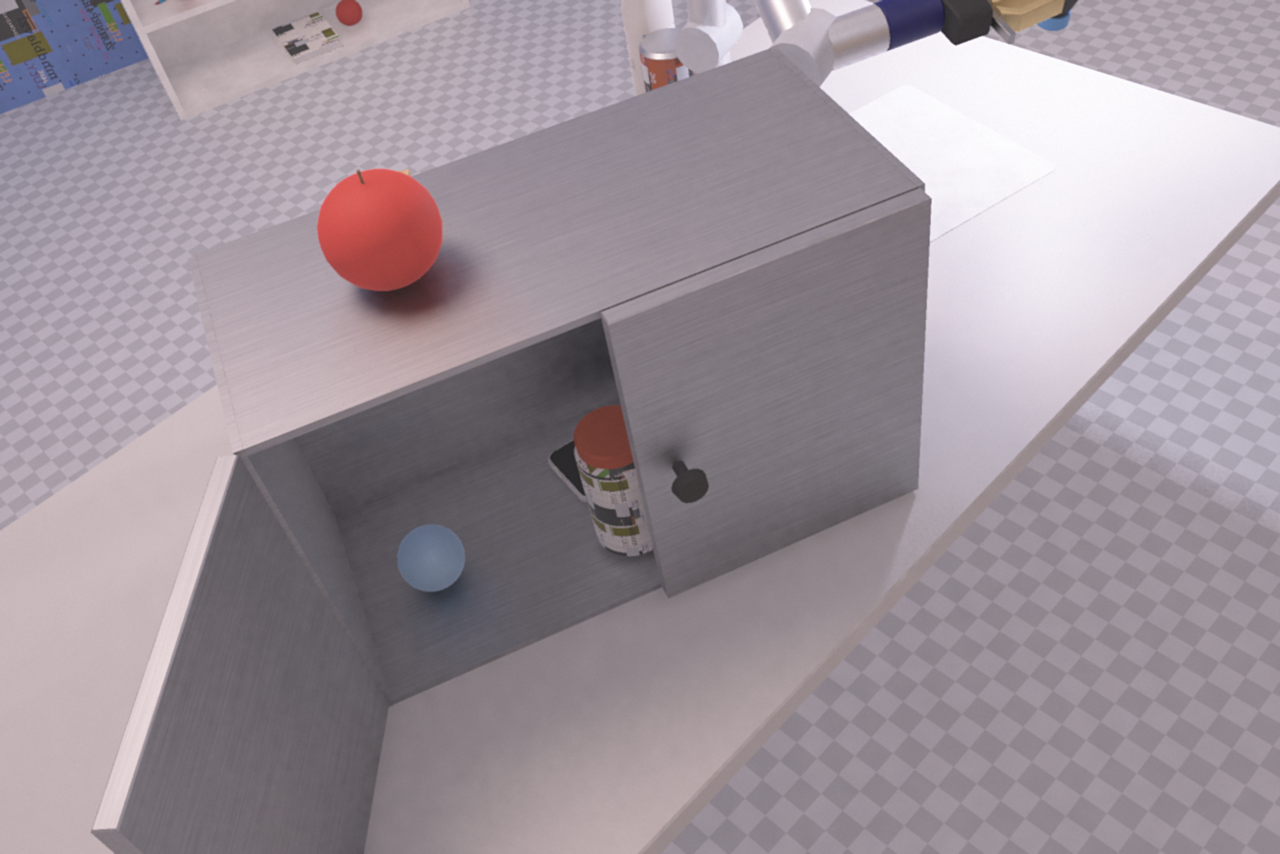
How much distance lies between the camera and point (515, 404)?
1.083 meters

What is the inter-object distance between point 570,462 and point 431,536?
0.159 m

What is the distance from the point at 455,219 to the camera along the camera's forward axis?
2.776 feet

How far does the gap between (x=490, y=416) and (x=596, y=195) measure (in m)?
0.305

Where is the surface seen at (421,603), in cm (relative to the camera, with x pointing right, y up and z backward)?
(-18.6, -15.1, -99.8)

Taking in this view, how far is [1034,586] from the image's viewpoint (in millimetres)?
1632

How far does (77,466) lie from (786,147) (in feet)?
5.497

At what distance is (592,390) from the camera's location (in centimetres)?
111.0

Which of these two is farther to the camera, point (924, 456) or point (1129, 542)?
point (1129, 542)

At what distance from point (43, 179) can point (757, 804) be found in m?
2.285

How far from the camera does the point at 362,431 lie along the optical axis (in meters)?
1.032

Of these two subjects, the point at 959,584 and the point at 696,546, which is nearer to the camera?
the point at 696,546

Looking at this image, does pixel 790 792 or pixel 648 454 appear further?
pixel 790 792

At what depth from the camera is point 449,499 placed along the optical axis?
3.523 ft

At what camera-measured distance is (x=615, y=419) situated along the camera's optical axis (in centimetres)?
93.1

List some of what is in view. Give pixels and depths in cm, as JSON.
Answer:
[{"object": "jar", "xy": [611, 482], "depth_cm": 92.2}]

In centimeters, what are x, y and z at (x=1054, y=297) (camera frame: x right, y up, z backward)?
(40.7, 12.7, -114.8)

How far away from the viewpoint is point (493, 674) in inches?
37.30
